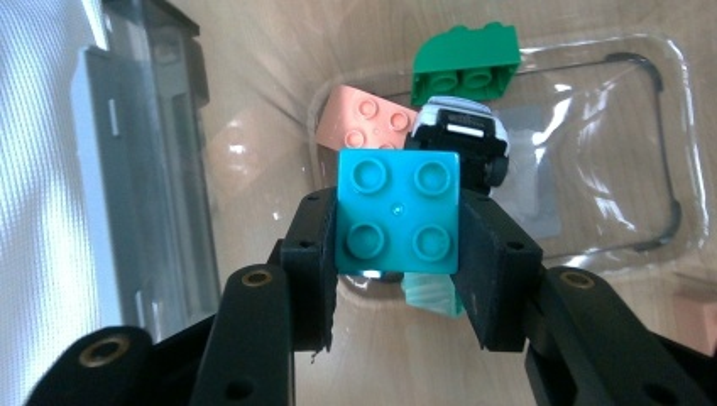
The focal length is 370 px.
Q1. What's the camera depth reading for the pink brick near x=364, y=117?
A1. Approx. 17.6 centimeters.

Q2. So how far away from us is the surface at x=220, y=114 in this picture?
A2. Approx. 21.0 centimeters.

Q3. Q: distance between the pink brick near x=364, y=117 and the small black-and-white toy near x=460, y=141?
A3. Approx. 5.0 centimeters.

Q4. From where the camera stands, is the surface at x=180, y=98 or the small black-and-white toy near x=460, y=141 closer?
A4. The surface at x=180, y=98.

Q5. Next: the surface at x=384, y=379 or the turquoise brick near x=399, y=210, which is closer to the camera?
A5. The turquoise brick near x=399, y=210.

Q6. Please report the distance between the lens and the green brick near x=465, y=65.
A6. Approx. 16.4 centimeters.

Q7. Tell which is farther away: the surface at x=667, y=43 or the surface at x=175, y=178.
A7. The surface at x=667, y=43.

